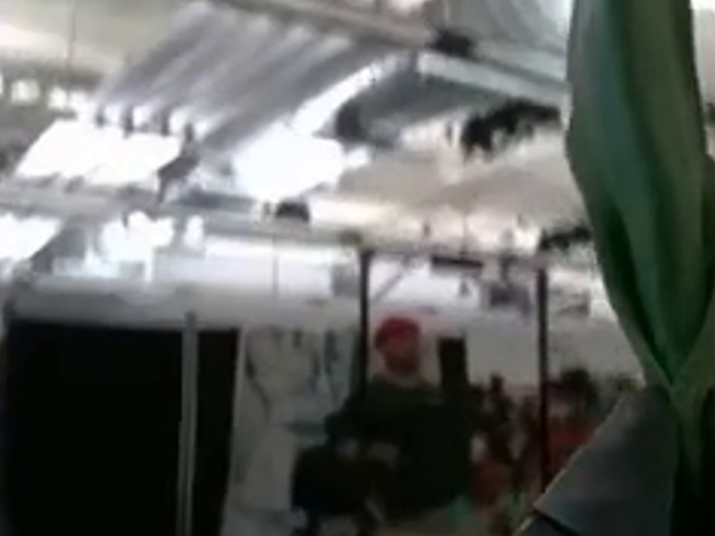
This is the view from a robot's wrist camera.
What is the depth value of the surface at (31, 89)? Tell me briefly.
Approximately 4.7 m.
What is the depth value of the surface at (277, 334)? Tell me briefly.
Approximately 5.7 m.
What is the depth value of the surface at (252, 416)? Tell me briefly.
Approximately 5.7 m.
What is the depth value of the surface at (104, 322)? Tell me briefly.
Approximately 5.6 m.
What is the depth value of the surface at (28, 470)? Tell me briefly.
Approximately 5.2 m.
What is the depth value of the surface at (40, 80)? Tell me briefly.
Approximately 4.7 m.
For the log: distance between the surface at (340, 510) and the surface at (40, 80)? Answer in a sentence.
They're about 2.3 m apart.
